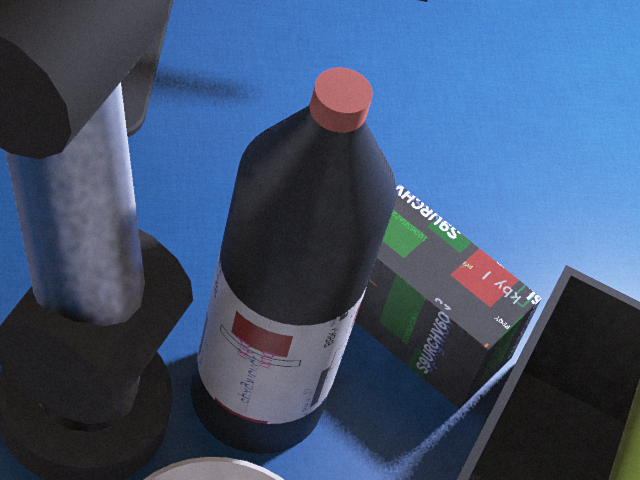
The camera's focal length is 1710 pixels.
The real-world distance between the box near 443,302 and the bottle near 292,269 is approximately 8 in.
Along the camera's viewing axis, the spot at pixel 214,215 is 47 in out.
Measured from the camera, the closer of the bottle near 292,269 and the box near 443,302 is the bottle.
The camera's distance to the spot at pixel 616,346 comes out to 43 in.
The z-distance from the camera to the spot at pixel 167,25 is 51 in.
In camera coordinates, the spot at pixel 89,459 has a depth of 41 in.
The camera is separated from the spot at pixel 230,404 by 42 in.
